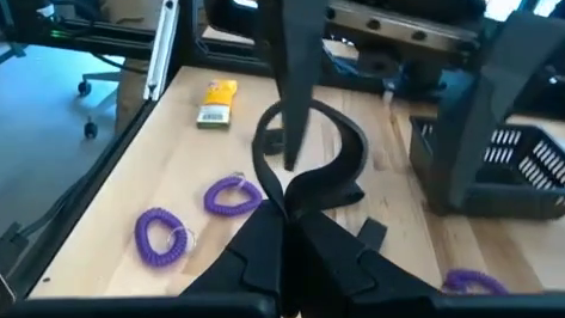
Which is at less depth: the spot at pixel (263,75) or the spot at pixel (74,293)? The spot at pixel (74,293) is the nearer one.
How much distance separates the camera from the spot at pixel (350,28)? Around 176 mm.
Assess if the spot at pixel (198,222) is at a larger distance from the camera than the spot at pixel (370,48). yes
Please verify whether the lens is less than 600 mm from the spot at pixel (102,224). yes
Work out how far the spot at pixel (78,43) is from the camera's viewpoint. That's 568 mm.
